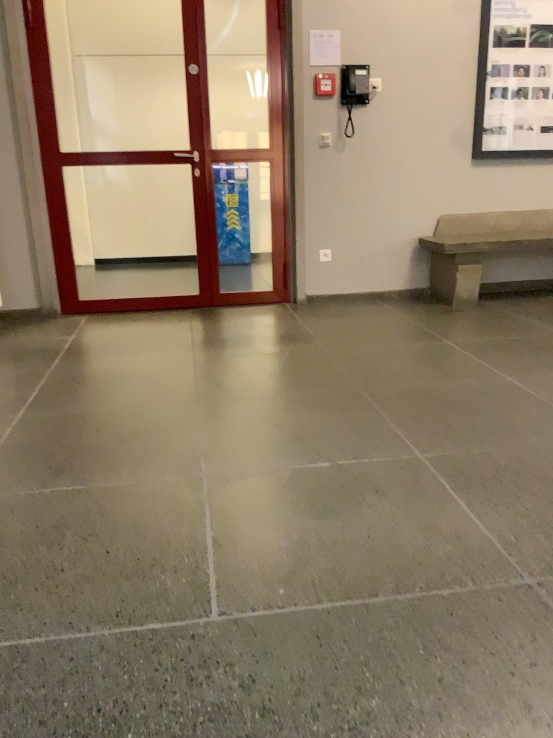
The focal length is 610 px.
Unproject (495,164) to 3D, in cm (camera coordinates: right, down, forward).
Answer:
(161, -143, 447)

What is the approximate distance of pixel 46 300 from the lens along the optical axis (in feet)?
14.3

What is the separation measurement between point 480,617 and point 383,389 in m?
1.48

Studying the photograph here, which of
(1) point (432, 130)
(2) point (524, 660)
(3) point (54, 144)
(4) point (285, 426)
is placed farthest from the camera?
(1) point (432, 130)

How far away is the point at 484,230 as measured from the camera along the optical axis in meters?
4.30

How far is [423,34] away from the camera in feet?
13.8

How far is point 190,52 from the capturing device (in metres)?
4.08

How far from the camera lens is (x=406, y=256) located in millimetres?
4625

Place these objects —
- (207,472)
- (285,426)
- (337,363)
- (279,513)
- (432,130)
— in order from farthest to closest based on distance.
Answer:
(432,130) → (337,363) → (285,426) → (207,472) → (279,513)

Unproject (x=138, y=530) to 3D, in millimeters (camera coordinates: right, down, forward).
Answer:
(-371, 458, 1659)

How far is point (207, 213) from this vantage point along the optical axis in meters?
4.41

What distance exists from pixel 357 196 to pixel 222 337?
1.58 meters

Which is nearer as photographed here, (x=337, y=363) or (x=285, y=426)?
(x=285, y=426)

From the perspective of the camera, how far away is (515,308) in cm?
418

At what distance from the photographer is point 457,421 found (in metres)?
2.36

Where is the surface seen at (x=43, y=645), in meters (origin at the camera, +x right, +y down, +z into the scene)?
(-0.47, 0.58, 1.25)

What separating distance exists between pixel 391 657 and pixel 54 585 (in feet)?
2.57

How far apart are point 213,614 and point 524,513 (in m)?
0.91

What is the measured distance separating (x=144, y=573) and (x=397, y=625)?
0.60 m

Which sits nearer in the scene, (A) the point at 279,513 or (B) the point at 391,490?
(A) the point at 279,513

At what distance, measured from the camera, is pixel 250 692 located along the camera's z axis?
44.4 inches

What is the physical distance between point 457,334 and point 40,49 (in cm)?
316

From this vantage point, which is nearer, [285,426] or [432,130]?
[285,426]
